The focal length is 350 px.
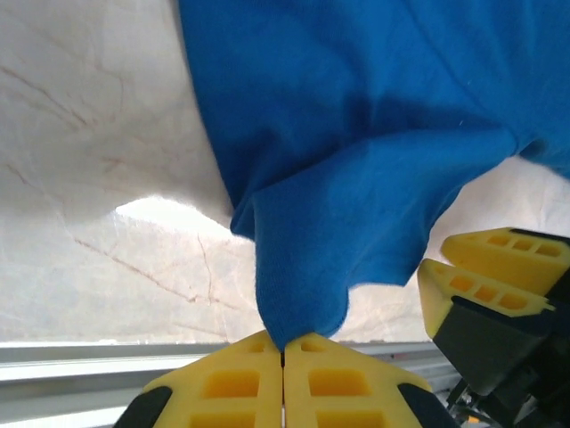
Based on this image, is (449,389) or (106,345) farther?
(449,389)

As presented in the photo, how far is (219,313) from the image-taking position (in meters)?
0.156

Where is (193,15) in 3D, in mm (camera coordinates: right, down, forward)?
(-24, -55, 96)

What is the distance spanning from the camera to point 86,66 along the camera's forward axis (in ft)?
0.296

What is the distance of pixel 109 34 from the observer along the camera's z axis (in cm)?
8.9

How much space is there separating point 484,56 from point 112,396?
0.230m

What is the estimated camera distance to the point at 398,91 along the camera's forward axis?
150 millimetres

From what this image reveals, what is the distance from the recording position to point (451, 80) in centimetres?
16.2

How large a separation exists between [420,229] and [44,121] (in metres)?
0.181

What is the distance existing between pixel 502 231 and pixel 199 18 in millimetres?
195

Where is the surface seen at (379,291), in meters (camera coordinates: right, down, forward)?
(0.062, 0.047, 0.218)

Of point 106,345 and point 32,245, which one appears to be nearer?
point 32,245

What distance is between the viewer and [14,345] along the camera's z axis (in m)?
0.115

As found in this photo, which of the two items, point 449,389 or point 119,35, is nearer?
point 119,35

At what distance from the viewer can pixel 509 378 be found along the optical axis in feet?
0.518

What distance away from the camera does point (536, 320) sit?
0.469 feet

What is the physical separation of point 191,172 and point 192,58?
0.036 meters

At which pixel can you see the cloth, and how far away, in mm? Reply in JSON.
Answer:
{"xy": [356, 134], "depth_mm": 147}
